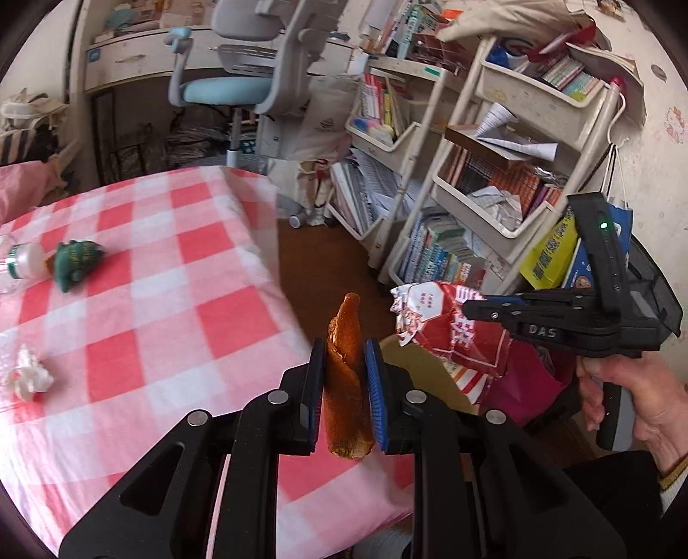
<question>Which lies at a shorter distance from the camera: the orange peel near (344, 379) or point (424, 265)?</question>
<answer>The orange peel near (344, 379)</answer>
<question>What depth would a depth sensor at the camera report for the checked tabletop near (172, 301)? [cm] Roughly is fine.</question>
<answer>19 centimeters</answer>
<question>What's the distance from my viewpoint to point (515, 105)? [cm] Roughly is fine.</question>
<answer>37 centimeters</answer>
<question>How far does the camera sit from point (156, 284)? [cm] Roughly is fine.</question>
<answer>20 centimeters</answer>
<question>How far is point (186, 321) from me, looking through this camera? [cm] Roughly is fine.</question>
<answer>18 centimeters</answer>
